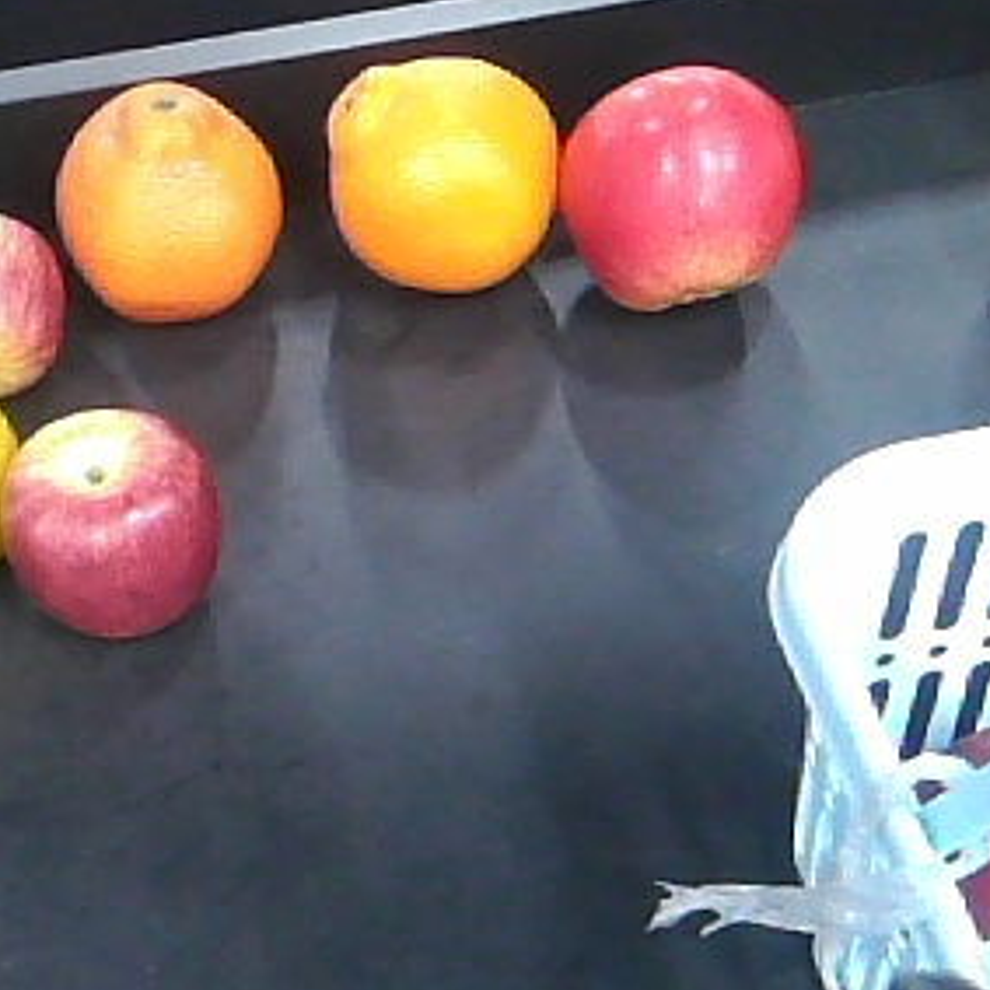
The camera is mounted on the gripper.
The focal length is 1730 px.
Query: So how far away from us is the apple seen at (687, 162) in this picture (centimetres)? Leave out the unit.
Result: 65.2
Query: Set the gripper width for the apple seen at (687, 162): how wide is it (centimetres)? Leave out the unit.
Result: 9.2
